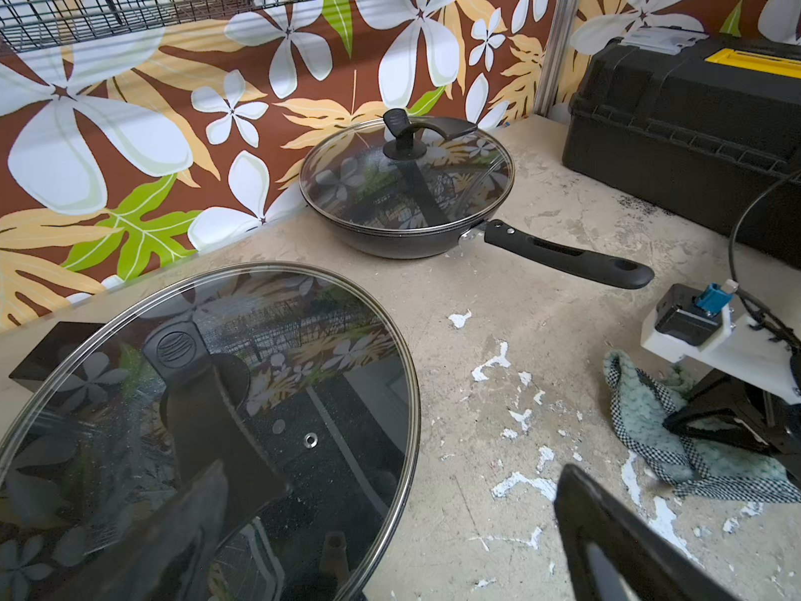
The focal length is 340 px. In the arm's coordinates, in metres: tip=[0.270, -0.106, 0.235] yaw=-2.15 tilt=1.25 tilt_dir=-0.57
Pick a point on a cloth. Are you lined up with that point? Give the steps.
Cloth: at (706, 468)
Spot straight below the gripper: (409, 590)
Gap right in the image: about 0.256 m
Gap up in the image: about 0.071 m
Image right, in the arm's axes = (cos(yaw), sin(yaw)) = (cos(-2.15), sin(-2.15)) = (-0.547, -0.837)
Image up, in the arm's axes = (-sin(yaw), cos(yaw)) = (0.837, -0.547)
Move = gap right * image right + gap up * image up = 0.256 * (-0.547, -0.837) + 0.071 * (0.837, -0.547) = (-0.081, -0.253) m
Target = tip + move = (0.270, -0.106) + (-0.081, -0.253) = (0.189, -0.359) m
Distance to move = sqrt((-0.081)^2 + (-0.253)^2) = 0.266 m
Lined up (within 0.02 m)? 0.266 >= 0.02, so no
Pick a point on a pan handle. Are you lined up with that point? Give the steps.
Pan handle: at (610, 270)
Spot straight below the gripper: (409, 590)
Gap right in the image: about 0.183 m
Gap up in the image: about 0.188 m
Image right, in the arm's axes = (cos(yaw), sin(yaw)) = (cos(-2.15), sin(-2.15)) = (-0.547, -0.837)
Image up, in the arm's axes = (-sin(yaw), cos(yaw)) = (0.837, -0.547)
Move = gap right * image right + gap up * image up = 0.183 * (-0.547, -0.837) + 0.188 * (0.837, -0.547) = (0.057, -0.256) m
Target = tip + move = (0.270, -0.106) + (0.057, -0.256) = (0.327, -0.362) m
Distance to move = sqrt(0.057^2 + (-0.256)^2) = 0.262 m
Lined up (within 0.02 m)? 0.262 >= 0.02, so no
